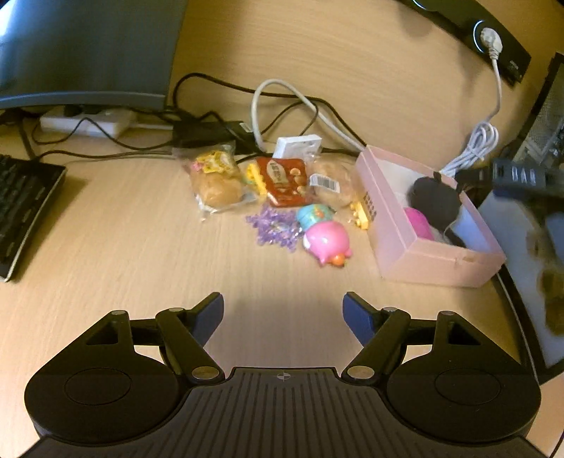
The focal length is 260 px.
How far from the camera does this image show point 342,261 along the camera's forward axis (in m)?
0.260

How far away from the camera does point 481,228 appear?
1.072 feet

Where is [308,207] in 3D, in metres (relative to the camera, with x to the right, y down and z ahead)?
(0.026, -0.025, 0.284)

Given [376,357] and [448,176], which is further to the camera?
[448,176]

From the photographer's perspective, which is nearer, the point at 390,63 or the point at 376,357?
the point at 376,357

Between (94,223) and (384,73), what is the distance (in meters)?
0.419

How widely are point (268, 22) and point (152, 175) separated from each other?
10.03 inches

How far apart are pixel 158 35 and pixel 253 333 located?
281mm

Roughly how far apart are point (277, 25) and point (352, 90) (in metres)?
0.148

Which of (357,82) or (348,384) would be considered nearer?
(348,384)

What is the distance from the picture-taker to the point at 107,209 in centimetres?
22.5

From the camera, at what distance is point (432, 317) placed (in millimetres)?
258

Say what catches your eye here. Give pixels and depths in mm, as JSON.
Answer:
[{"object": "red snack packet", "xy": [283, 181], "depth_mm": 312}, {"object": "pink box", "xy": [433, 260], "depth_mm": 263}, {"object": "white power strip", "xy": [114, 124], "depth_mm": 299}, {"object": "teal toy", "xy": [312, 215], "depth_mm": 276}, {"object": "pink pig toy", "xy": [327, 244], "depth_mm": 253}, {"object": "yellow brick", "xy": [361, 213], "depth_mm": 318}]

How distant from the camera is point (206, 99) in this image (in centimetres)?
35.3

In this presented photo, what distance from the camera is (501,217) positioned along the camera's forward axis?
1.147 feet

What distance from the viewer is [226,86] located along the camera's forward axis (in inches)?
13.44

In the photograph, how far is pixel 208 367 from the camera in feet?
0.206

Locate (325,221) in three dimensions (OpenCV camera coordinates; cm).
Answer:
(4.2, -0.9, 26.9)
